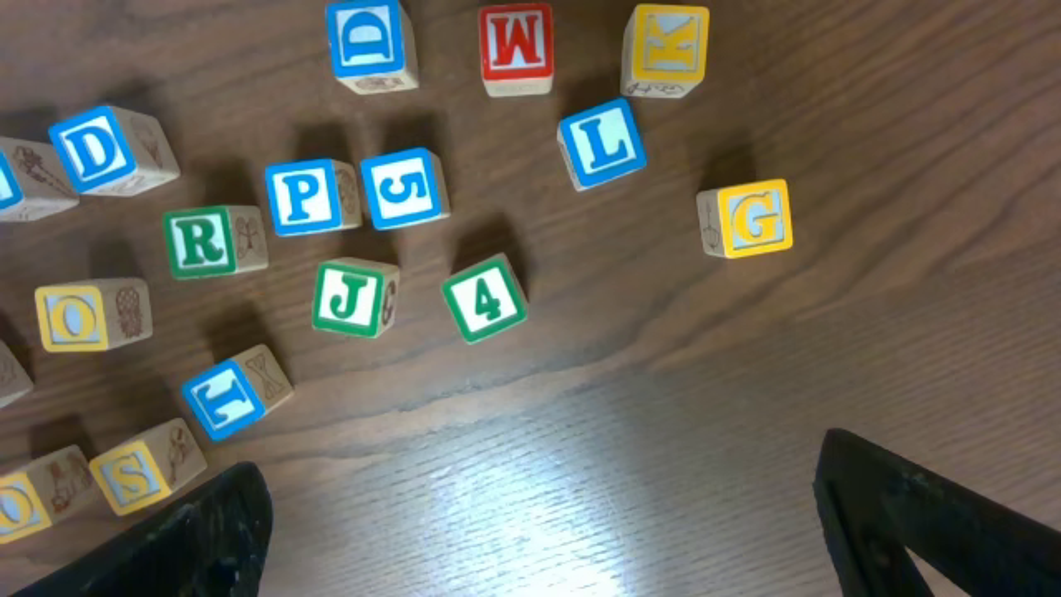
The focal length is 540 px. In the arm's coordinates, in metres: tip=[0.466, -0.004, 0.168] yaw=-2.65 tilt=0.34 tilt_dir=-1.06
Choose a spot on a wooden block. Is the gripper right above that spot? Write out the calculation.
Wooden block: at (746, 216)
Going straight down, the gripper lands at: (529, 335)
Gap right in the picture ≈ 0.093 m
Gap up in the picture ≈ 0.057 m
Picture right, in the arm's axes = (cos(yaw), sin(yaw)) = (cos(-2.65), sin(-2.65)) = (-0.882, -0.472)
Picture up, in the arm's axes = (-sin(yaw), cos(yaw)) = (0.472, -0.882)
Move = gap right × picture right + gap up × picture up = 0.093 × (-0.882, -0.472) + 0.057 × (0.472, -0.882) = (-0.055, -0.094) m
New position = tip + move = (0.466, -0.004) + (-0.055, -0.094) = (0.411, -0.098) m
Length of the move = √((-0.055)² + (-0.094)²) = 0.109 m
Lined up (within 0.02 m)? 0.109 ≥ 0.02, so no
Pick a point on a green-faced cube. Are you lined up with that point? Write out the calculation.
Green-faced cube: at (216, 234)
Going straight down, the gripper lands at: (529, 335)
Gap right in the picture ≈ -0.137 m
Gap up in the picture ≈ 0.049 m
Picture right, in the arm's axes = (cos(yaw), sin(yaw)) = (cos(-2.65), sin(-2.65)) = (-0.882, -0.472)
Picture up, in the arm's axes = (-sin(yaw), cos(yaw)) = (0.472, -0.882)
Move = gap right × picture right + gap up × picture up = -0.137 × (-0.882, -0.472) + 0.049 × (0.472, -0.882) = (0.144, 0.021) m
New position = tip + move = (0.466, -0.004) + (0.144, 0.021) = (0.610, 0.017) m
Length of the move = √(0.144² + 0.021²) = 0.146 m
Lined up (within 0.02 m)? 0.146 ≥ 0.02, so no
